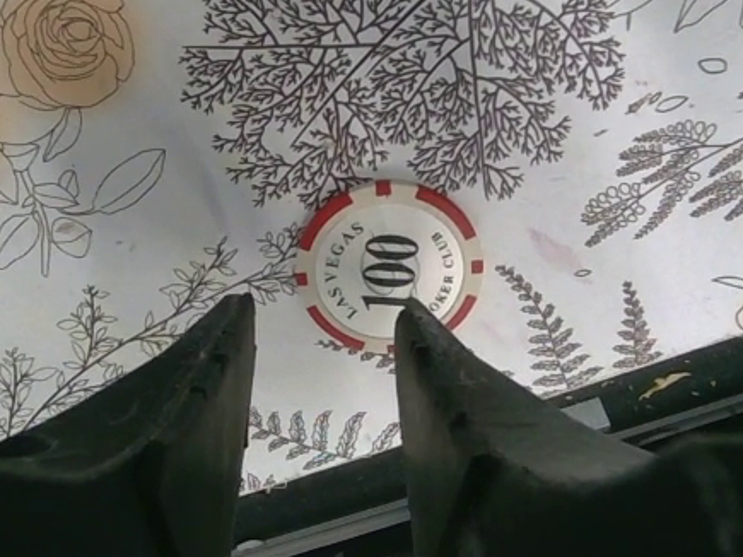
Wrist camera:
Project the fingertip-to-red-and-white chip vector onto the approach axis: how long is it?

1.6 centimeters

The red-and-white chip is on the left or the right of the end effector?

Right

